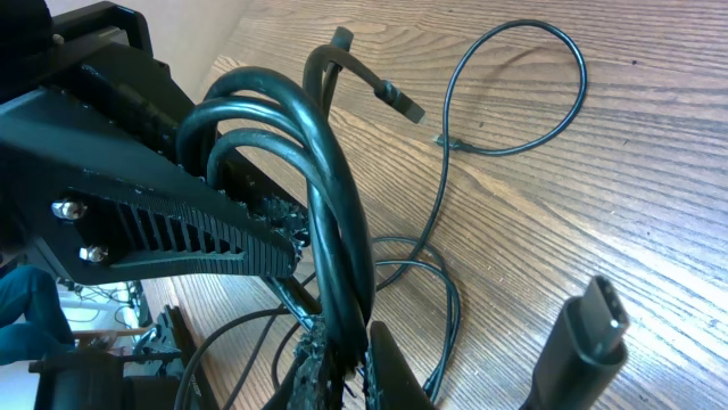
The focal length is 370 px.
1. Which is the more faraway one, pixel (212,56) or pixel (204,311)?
pixel (212,56)
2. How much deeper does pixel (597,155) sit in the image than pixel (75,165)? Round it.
roughly 0.18 meters
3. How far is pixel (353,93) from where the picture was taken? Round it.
roughly 0.46 meters
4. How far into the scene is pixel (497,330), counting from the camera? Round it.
roughly 0.27 meters
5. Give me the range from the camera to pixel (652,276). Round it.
roughly 0.22 meters
